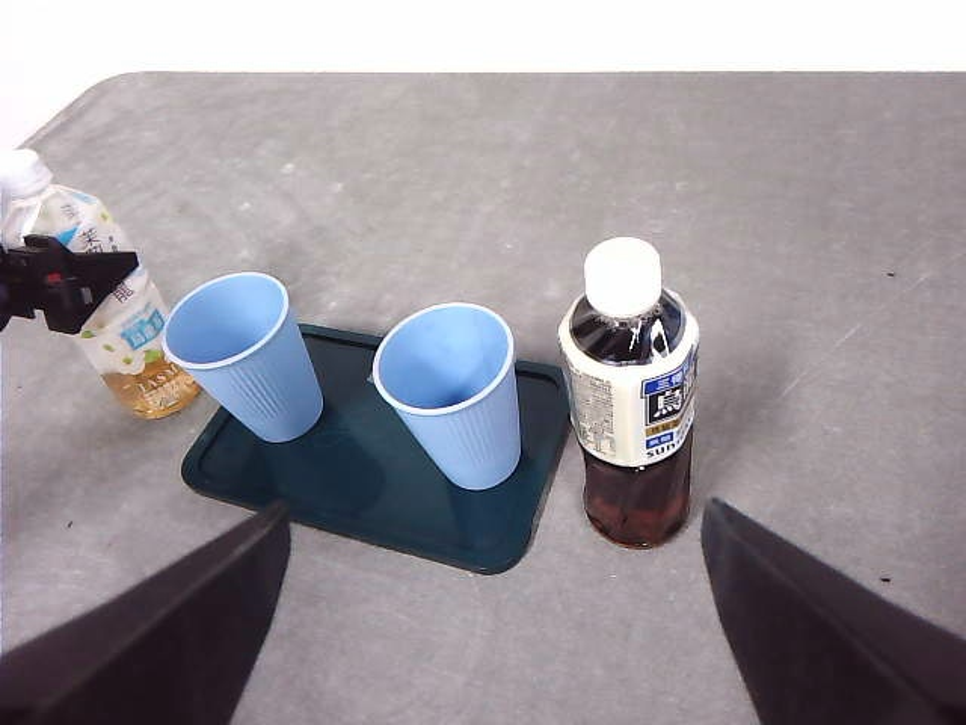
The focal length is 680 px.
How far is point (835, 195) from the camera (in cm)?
57.4
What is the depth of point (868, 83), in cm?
66.1
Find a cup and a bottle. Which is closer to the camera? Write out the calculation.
Cup: pixel (233, 333), depth ≈ 48.4 cm
Bottle: pixel (628, 333), depth ≈ 28.5 cm
Depths: 28.5 < 48.4
Closer to the camera: bottle
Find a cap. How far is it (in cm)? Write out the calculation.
Pixel: (622, 268)
Edge pixels: (622, 237), (622, 317)
Apparent span = 317 - 237 = 80 px
Physical span ≈ 3.3 cm
Depth = focal length · physical span / apparent span = 680 · 3.3 / 80 = 28.1 cm
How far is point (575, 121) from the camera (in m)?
0.71
